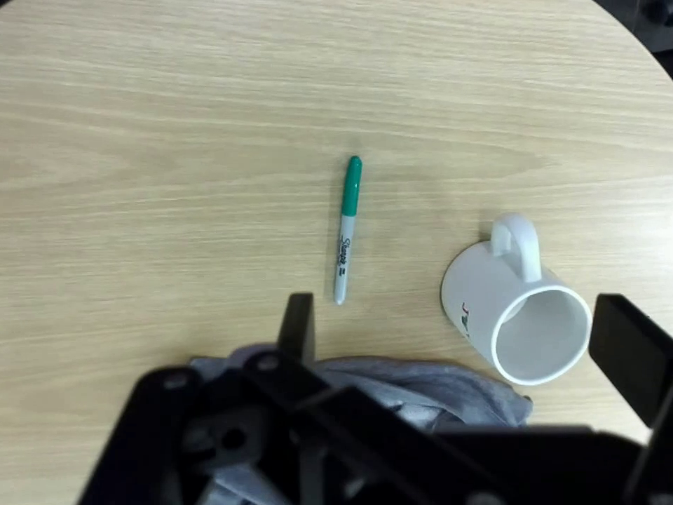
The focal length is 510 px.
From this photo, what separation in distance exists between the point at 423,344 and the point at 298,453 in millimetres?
427

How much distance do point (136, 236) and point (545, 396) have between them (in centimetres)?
45.9

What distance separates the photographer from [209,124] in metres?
0.413

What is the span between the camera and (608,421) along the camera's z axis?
0.601m

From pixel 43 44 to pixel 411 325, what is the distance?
38.1 cm

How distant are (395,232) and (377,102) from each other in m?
0.117

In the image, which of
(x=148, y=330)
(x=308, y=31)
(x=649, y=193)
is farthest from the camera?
(x=649, y=193)

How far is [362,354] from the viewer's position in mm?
505

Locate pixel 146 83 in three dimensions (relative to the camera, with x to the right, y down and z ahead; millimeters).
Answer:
(-143, -128, 396)

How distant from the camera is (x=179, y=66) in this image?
1.299ft

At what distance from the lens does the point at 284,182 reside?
43.7 cm

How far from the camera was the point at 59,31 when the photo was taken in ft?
1.234

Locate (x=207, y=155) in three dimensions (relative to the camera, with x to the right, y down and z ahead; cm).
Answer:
(-10.4, -7.8, 42.0)

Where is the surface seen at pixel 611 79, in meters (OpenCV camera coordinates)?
(0.250, -0.157, 0.460)

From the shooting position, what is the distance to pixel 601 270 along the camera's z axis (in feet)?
1.707

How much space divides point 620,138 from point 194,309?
426 millimetres

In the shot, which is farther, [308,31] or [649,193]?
[649,193]

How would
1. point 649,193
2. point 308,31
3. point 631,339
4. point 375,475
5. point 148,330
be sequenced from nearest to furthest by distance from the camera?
1. point 375,475
2. point 631,339
3. point 308,31
4. point 148,330
5. point 649,193

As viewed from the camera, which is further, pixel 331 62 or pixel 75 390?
pixel 75 390

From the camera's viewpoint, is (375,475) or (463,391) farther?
(463,391)

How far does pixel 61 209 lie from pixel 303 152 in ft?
0.644

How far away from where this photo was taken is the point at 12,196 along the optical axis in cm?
40.6

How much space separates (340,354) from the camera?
50.0 centimetres
